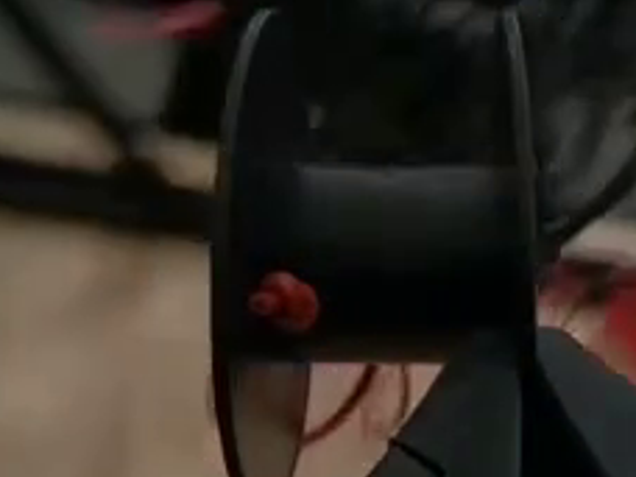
Q: If I'm looking through this camera, how far away is the small black spool @ (369, 235)? Answer in a sentence.
A: Along the camera's viewing axis, the small black spool @ (369, 235) is 11.7 cm out.
Q: Tell me if the spot at pixel (199, 266) is farther away than the spot at pixel (369, 210). Answer yes or no.
A: Yes.
Q: depth check: the spot at pixel (37, 227) vs the spot at pixel (143, 377), which is farther
Answer in a sentence.
A: Of the spot at pixel (37, 227) and the spot at pixel (143, 377), the one sitting further away is the spot at pixel (37, 227).
Q: Distance from the spot at pixel (336, 188) to the small black spool @ (369, 235)? Answer in a sentence.
A: A string stretched from the small black spool @ (369, 235) to the spot at pixel (336, 188) would measure 0.9 cm.
Q: For this image, is the spot at pixel (355, 425) less than 100 cm away from the camera? Answer yes or no.
A: Yes.
Q: What's the distance to the spot at pixel (336, 188) from the camera position? Answer in a sentence.
A: Seen from the camera, the spot at pixel (336, 188) lies at a depth of 12.1 cm.
